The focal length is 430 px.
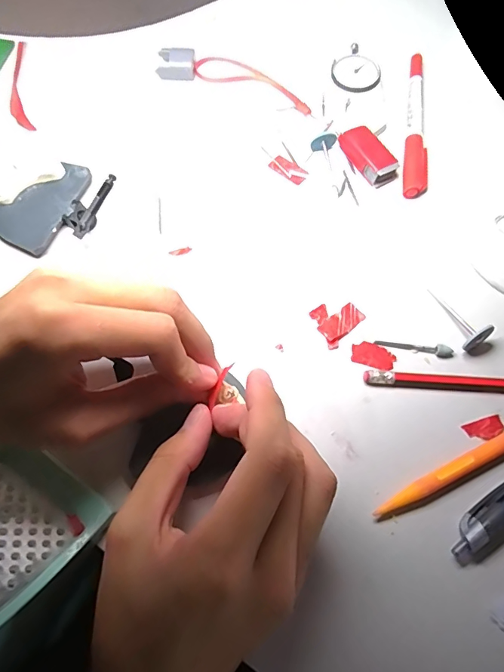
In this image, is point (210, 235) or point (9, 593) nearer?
point (9, 593)

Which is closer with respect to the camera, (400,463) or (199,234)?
(400,463)

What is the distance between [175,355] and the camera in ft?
0.626

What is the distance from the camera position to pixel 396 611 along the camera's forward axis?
0.700ft

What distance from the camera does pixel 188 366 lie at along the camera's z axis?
19.9 cm

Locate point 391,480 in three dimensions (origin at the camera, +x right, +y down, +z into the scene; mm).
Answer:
(77, 79, 235)

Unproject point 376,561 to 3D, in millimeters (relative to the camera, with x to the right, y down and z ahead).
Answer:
(64, 116, 222)

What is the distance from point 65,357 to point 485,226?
0.882ft

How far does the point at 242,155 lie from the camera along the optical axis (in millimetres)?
317

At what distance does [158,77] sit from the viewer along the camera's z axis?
33.9 centimetres

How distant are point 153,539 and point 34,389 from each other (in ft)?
0.253

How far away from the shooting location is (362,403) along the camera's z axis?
0.251 m

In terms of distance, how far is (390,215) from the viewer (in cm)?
29.9

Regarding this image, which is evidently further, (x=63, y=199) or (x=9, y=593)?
(x=63, y=199)

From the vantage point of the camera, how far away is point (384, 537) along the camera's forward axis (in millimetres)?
225

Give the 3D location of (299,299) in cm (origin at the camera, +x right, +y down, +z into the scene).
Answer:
(3.0, -2.3, 27.4)

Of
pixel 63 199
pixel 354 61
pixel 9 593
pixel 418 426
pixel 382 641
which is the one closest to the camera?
pixel 9 593

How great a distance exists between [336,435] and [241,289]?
0.356 feet

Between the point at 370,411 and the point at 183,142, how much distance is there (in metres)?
0.235

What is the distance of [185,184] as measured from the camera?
30.9 cm

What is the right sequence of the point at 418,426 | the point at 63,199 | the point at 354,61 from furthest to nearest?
the point at 354,61 > the point at 63,199 > the point at 418,426

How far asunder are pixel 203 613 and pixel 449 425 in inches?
6.66

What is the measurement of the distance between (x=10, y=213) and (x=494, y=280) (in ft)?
1.063
